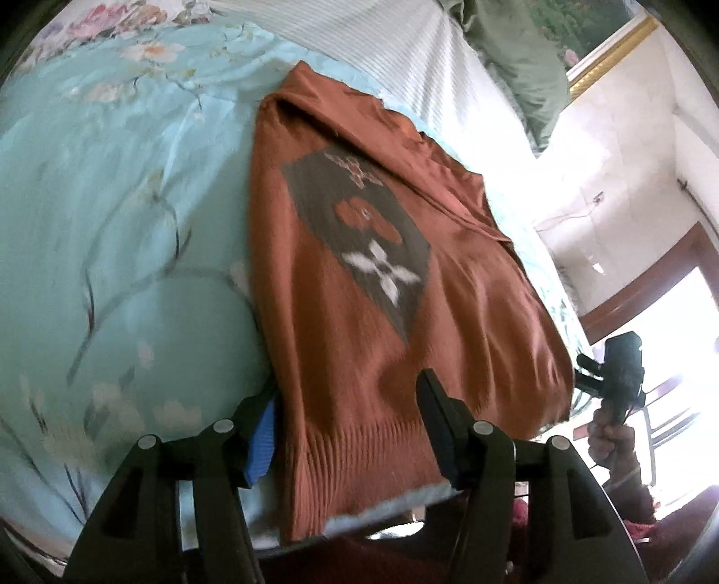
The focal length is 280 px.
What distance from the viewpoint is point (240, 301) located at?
0.380 ft

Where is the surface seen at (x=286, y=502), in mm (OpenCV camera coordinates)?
(-26, 78, 84)

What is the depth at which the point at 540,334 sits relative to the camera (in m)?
0.323

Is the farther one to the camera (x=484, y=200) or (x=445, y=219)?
(x=484, y=200)

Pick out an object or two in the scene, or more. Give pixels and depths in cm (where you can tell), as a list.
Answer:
- window [683, 324]
- pale wall [619, 148]
- sweater [359, 314]: 15.2 cm

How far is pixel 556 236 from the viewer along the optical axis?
132.8cm

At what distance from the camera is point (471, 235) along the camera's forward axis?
1.277ft

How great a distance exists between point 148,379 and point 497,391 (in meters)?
0.259

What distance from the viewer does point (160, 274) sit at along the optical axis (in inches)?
3.77

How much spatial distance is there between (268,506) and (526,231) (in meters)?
0.893

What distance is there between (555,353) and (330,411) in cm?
37.0

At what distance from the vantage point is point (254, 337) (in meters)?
0.112

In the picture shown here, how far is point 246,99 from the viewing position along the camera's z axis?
0.702ft

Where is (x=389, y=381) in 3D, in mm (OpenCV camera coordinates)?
(18, 42, 141)

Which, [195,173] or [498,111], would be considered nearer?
[195,173]

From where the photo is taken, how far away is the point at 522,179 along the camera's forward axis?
79.2 cm

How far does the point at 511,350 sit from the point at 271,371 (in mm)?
263

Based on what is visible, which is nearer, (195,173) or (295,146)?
(195,173)
